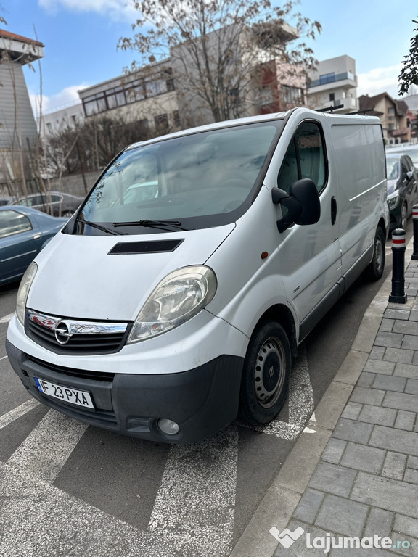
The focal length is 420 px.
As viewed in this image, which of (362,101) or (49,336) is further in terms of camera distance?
(362,101)

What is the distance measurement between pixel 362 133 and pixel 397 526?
13.3ft

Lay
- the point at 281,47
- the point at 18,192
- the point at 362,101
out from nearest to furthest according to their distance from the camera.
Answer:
the point at 18,192 < the point at 281,47 < the point at 362,101

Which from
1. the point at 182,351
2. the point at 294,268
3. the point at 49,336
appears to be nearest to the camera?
the point at 182,351

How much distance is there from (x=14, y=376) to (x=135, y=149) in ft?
7.93

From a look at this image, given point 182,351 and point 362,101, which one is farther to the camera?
point 362,101

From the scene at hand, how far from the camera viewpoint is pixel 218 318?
87.7 inches

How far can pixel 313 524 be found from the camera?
199 centimetres

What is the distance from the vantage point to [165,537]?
206 centimetres

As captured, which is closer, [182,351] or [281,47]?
[182,351]

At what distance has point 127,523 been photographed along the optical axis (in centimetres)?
217

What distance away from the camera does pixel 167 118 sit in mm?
24422

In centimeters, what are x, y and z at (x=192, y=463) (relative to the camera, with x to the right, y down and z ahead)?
(-10, 113, 256)

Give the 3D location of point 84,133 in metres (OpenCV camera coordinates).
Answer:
(-7.88, -9.21, 26.59)

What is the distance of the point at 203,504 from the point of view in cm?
223

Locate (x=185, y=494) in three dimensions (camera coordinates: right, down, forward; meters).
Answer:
(-0.13, 1.19, 2.32)

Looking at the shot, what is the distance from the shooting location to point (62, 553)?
2037 millimetres

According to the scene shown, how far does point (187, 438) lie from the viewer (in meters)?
2.23

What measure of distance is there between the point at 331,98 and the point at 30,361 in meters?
66.3

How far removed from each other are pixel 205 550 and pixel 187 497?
0.36 meters

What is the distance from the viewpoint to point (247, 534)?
6.53 feet

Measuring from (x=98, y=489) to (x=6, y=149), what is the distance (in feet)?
38.9

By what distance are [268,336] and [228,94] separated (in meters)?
14.8
